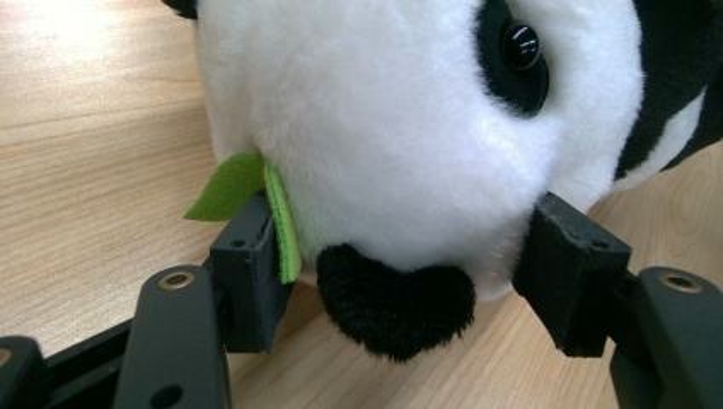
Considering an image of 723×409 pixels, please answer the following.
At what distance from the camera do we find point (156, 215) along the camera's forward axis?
4.72 inches

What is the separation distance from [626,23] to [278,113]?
0.09m

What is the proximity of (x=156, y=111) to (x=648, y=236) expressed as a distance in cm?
28.2

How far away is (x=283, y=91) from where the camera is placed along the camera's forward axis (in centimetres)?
8.6

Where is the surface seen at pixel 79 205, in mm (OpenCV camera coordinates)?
(-86, 0, 112)

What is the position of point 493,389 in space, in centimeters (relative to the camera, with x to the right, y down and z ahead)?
(4.8, 6.7, 13.4)

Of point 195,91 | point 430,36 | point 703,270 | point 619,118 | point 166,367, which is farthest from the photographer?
point 703,270

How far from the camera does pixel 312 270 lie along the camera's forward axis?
0.274 feet

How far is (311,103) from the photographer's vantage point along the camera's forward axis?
82 mm

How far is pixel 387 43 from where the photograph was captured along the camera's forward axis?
7.7 centimetres

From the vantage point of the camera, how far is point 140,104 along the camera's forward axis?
140mm

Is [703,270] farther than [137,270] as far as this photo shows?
Yes

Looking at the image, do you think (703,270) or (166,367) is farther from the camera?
(703,270)

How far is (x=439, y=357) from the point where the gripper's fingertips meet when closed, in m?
0.05

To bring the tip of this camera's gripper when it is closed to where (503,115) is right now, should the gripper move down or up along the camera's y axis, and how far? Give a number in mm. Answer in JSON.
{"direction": "up", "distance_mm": 28}

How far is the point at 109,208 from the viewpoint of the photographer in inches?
4.54

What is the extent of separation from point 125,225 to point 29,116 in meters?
0.05

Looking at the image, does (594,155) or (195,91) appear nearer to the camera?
(594,155)

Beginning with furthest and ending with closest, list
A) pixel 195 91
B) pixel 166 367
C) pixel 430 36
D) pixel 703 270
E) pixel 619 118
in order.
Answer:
pixel 703 270, pixel 195 91, pixel 619 118, pixel 430 36, pixel 166 367

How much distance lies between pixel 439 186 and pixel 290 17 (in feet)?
0.16

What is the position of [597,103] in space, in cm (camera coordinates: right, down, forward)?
(6.1, -2.6, 9.4)

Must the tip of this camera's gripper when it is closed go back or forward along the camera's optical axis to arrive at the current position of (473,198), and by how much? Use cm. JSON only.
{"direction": "back", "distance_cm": 2.9}

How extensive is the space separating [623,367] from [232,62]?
10.5cm

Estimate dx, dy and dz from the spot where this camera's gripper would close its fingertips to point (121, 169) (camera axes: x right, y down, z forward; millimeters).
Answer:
(-90, -19, 10)

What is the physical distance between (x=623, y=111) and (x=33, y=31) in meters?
0.20

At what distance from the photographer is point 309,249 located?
0.273ft

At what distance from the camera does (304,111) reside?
84 millimetres
